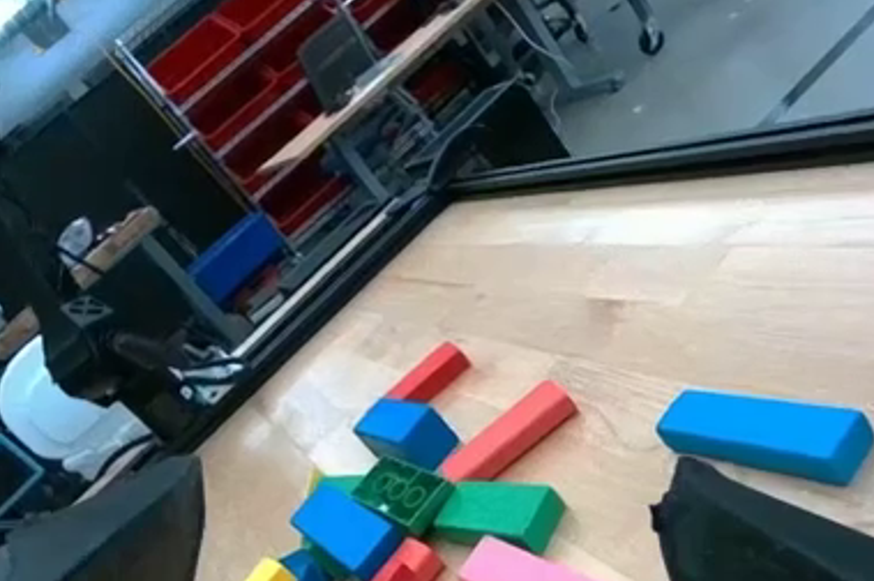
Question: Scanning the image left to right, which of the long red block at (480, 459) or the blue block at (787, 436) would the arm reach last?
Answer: The blue block.

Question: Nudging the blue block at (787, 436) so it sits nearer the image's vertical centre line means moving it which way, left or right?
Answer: Left.

